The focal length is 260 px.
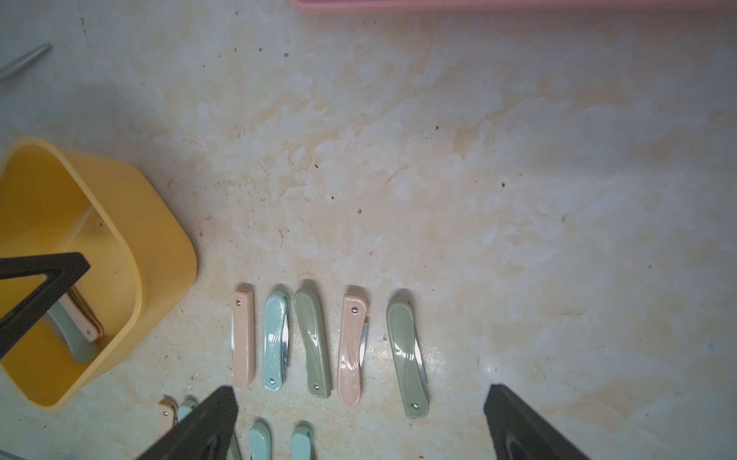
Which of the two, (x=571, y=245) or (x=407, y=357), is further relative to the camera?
(x=407, y=357)

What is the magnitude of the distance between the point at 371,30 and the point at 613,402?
0.309 meters

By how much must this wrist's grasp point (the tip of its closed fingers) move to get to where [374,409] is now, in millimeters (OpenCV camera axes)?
(10, 94, 146)

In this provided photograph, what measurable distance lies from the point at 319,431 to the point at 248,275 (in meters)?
0.162

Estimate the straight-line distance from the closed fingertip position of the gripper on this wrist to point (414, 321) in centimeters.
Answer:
12.9

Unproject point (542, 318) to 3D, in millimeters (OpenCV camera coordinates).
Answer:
(133, 52, 191)

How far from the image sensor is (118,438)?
34.8 centimetres

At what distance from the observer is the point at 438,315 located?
0.690 feet

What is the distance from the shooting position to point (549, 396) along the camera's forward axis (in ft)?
0.653

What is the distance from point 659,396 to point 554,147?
179mm

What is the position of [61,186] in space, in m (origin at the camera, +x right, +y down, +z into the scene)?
(-0.285, -0.051, 0.243)

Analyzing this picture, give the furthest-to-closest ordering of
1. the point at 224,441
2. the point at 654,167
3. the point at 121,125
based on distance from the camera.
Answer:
the point at 121,125 → the point at 654,167 → the point at 224,441

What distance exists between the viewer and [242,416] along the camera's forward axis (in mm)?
283

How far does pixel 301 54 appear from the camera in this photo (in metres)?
0.202

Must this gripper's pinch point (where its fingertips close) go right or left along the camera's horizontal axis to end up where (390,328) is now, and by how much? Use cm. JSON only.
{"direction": "right", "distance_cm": 2.2}

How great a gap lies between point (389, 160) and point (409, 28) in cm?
8.4

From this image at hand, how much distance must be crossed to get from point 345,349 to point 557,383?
0.550 ft

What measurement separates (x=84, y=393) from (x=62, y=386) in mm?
109

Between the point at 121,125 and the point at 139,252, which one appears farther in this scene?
the point at 121,125

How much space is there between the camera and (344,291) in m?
0.228

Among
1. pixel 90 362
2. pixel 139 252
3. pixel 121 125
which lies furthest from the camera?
pixel 90 362

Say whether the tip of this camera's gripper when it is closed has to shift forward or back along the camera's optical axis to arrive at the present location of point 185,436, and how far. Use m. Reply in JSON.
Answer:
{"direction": "back", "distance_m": 0.027}

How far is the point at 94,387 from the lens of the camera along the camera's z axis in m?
0.341

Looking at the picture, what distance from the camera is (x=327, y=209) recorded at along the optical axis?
21.8cm

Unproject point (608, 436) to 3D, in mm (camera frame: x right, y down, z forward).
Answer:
(185, 136, 193)

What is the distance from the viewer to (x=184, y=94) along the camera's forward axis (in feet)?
0.766

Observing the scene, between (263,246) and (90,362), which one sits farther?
(90,362)
